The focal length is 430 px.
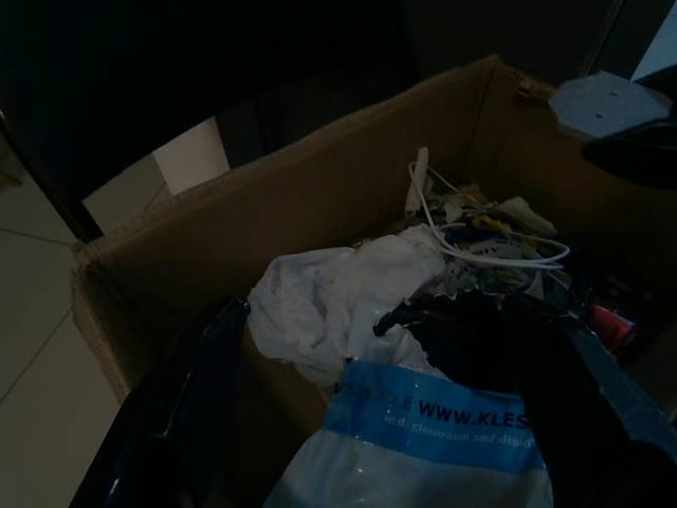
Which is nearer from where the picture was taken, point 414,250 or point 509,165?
point 414,250

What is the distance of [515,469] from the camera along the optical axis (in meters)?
0.279

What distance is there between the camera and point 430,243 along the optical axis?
0.402 m

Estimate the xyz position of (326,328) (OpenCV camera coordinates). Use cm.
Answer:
(-1.3, 6.5, 37.2)

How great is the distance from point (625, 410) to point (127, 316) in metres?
0.345

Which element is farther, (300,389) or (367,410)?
(300,389)

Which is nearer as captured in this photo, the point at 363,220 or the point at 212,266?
the point at 212,266

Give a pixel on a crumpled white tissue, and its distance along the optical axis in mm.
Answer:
[343, 291], 393 mm

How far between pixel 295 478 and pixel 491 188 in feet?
1.385

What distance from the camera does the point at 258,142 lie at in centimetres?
81.8

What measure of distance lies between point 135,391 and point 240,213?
31.0 centimetres

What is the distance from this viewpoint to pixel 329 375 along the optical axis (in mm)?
370

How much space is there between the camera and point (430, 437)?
308mm

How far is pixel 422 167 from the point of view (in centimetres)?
48.5

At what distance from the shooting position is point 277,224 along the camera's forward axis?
412 millimetres

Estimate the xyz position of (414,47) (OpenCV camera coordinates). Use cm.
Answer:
(9.5, -26.9, 56.9)

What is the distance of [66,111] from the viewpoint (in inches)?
14.12

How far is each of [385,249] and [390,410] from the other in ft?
0.494
